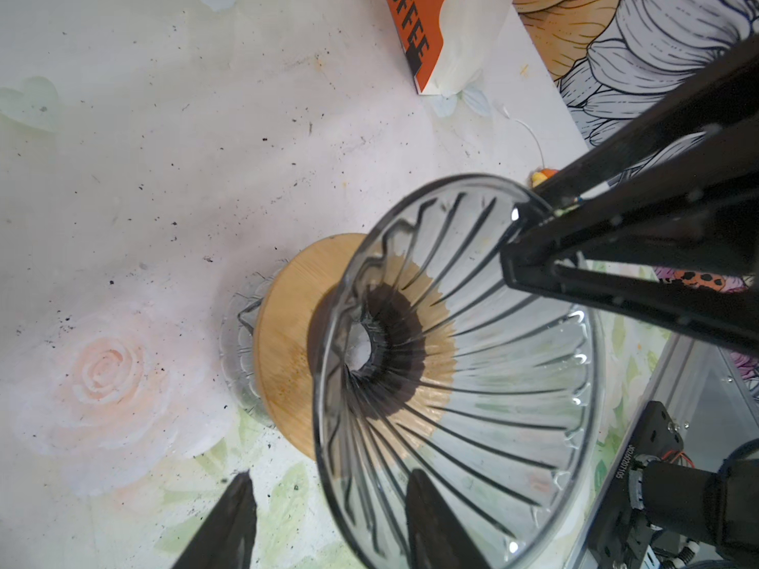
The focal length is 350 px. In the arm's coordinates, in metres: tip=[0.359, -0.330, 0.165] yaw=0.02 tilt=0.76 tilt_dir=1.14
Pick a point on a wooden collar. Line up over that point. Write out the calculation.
Wooden collar: at (285, 346)
Where the gripper would land: (329, 495)
Offset right in the picture ≈ -0.001 m
Offset up in the picture ≈ 0.041 m
Picture right, in the arm's axes = (cos(yaw), sin(yaw)) = (cos(0.02), sin(0.02)) = (1.000, 0.020)
Picture up, in the arm's axes = (-sin(yaw), cos(yaw)) = (-0.020, 1.000)
Move = offset right * picture right + offset up * picture up = -0.001 * (1.000, 0.020) + 0.041 * (-0.020, 1.000) = (-0.002, 0.041) m
Goal = tip + move = (0.359, -0.330) + (-0.002, 0.041) = (0.357, -0.289) m
Length of the move = sqrt((-0.002)^2 + 0.041^2) = 0.041 m
Lined up to begin with (within 0.02 m)? 0.041 >= 0.02, so no
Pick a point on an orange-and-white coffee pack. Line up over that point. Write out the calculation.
Orange-and-white coffee pack: at (432, 42)
Where the gripper would land: (329, 495)
Offset right in the picture ≈ 0.145 m
Offset up in the picture ≈ 0.297 m
Picture right, in the arm's axes = (cos(yaw), sin(yaw)) = (cos(0.02), sin(0.02)) = (1.000, 0.020)
Picture up, in the arm's axes = (-sin(yaw), cos(yaw)) = (-0.020, 1.000)
Move = offset right * picture right + offset up * picture up = 0.145 * (1.000, 0.020) + 0.297 * (-0.020, 1.000) = (0.139, 0.300) m
Goal = tip + move = (0.359, -0.330) + (0.139, 0.300) = (0.498, -0.030) m
Length of the move = sqrt(0.139^2 + 0.300^2) = 0.331 m
Lined up to begin with (within 0.02 m)? 0.331 >= 0.02, so no
